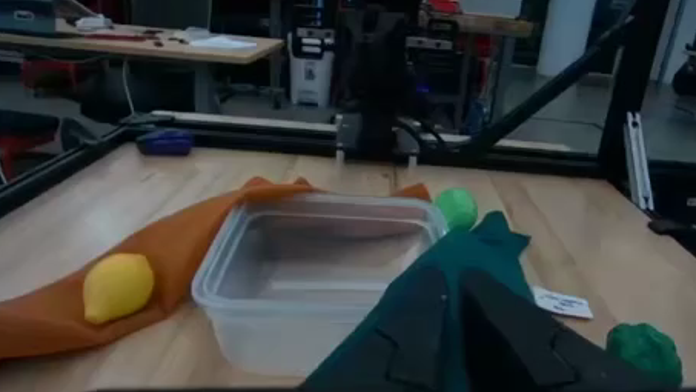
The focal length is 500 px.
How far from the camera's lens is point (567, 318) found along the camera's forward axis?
0.399m

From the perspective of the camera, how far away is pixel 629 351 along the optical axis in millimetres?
294

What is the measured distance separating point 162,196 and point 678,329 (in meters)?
0.548

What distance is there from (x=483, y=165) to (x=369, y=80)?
21.9 cm

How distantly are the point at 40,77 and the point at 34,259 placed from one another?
12.068ft

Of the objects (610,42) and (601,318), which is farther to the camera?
(610,42)

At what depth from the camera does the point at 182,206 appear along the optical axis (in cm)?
57.5

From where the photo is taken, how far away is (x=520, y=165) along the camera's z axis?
0.755 metres

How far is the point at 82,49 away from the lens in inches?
85.11

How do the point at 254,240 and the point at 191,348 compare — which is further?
the point at 254,240

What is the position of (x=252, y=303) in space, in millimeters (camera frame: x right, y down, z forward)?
(-53, 62, 292)

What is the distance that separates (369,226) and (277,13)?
4478 mm

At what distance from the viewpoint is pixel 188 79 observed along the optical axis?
8.572 feet

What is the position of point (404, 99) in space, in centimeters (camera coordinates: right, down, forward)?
(8.5, -14.1, 72.7)

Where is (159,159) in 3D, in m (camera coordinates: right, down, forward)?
(-0.256, -0.050, 0.719)

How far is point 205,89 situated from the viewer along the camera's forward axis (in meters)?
2.507

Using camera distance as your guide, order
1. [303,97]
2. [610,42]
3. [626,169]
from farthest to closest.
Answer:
[303,97] > [626,169] > [610,42]

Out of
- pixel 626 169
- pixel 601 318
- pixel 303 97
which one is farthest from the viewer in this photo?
pixel 303 97

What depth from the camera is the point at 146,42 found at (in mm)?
2321

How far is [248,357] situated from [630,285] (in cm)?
36.4

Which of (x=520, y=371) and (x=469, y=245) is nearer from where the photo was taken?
(x=520, y=371)

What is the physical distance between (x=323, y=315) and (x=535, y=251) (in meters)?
0.312

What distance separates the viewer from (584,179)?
0.753m
